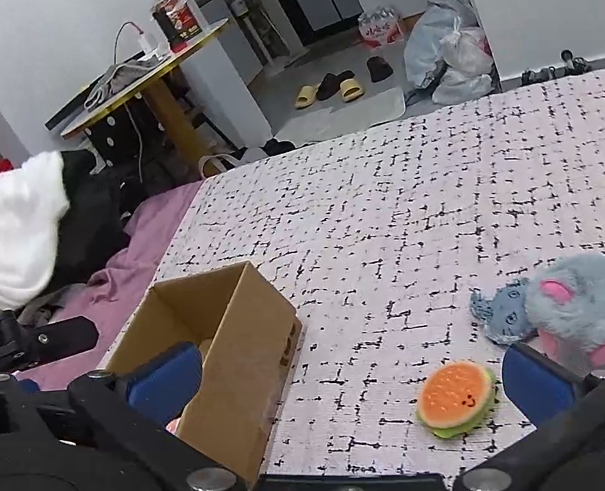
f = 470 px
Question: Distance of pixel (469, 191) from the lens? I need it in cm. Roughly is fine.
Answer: 51

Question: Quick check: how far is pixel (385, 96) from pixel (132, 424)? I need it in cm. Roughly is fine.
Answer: 209

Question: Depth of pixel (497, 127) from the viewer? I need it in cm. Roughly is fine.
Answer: 58

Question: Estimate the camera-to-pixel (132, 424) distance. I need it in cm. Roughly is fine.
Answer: 7

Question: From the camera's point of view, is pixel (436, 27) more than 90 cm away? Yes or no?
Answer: yes

